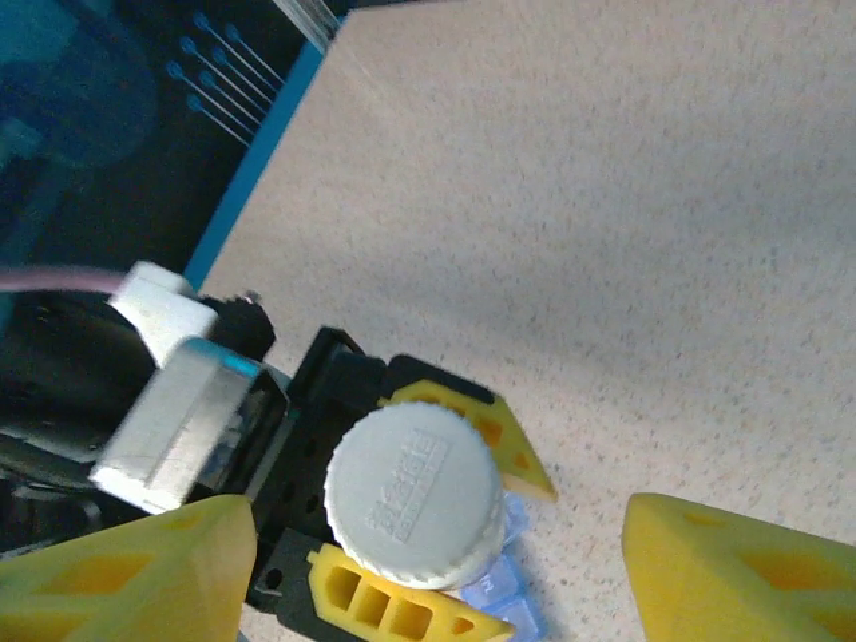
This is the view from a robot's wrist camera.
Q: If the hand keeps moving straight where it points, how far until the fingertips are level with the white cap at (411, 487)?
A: Roughly 22mm
